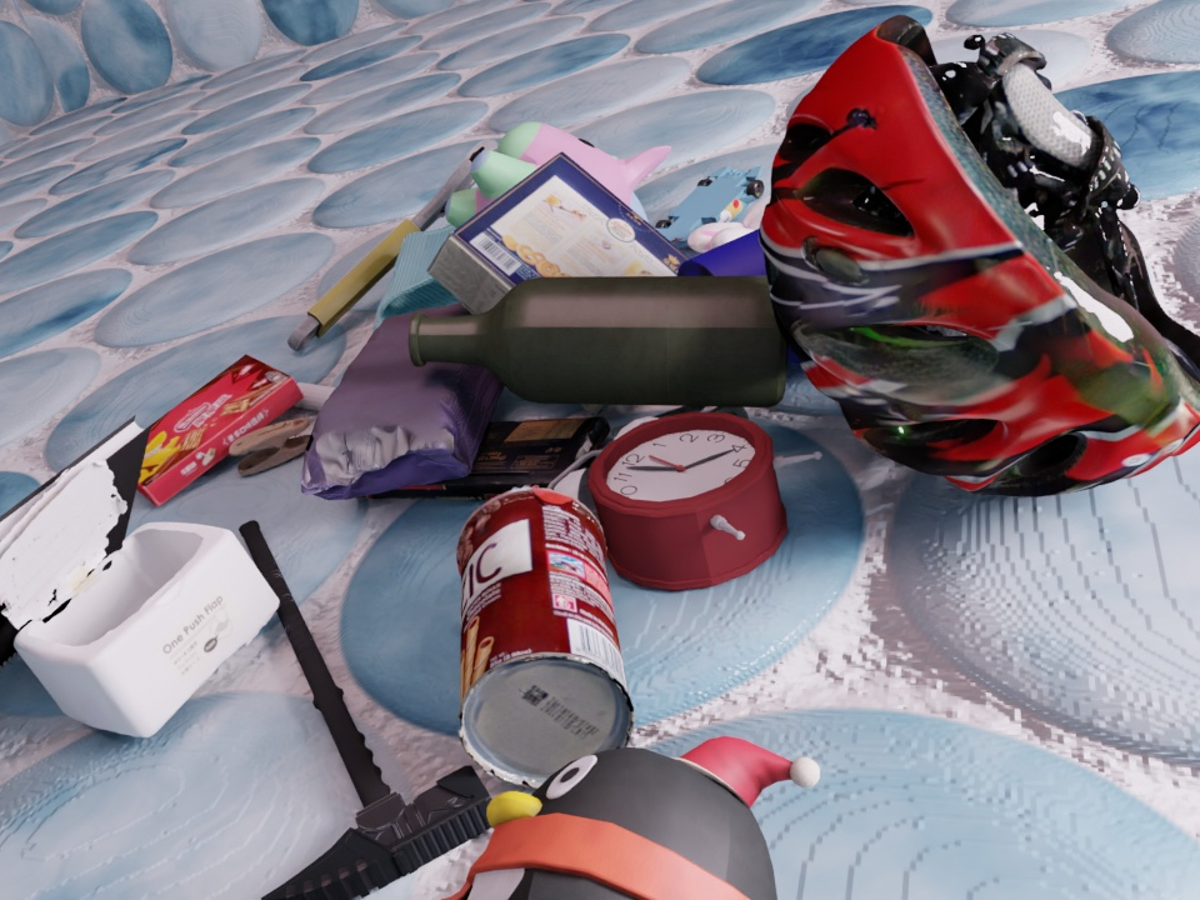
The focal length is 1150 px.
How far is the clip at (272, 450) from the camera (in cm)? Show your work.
Edges: (229, 453), (315, 421)
Actual size ~ 6.4 cm
Apparent size = sqrt((315 - 229)**2 + (453 - 421)**2) = 92 px
Depth = focal length * actual size / apparent size = 1150 * 6.4 / 92 = 80.0 cm
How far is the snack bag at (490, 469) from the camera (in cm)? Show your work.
Edges: (372, 496), (598, 448)
Actual size ~ 14.1 cm
Apparent size = sqrt((598 - 372)**2 + (496 - 448)**2) = 231 px
Depth = focal length * actual size / apparent size = 1150 * 14.1 / 231 = 70.2 cm
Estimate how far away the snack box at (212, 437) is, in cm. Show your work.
Edges: (139, 491), (291, 376)
Actual size ~ 14.1 cm
Apparent size = sqrt((291 - 139)**2 + (491 - 376)**2) = 191 px
Depth = focal length * actual size / apparent size = 1150 * 14.1 / 191 = 84.9 cm
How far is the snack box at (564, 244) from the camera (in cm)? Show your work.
Edges: (429, 270), (679, 270)
Actual size ~ 16.5 cm
Apparent size = 679 - 429 = 250 px
Depth = focal length * actual size / apparent size = 1150 * 16.5 / 250 = 75.9 cm
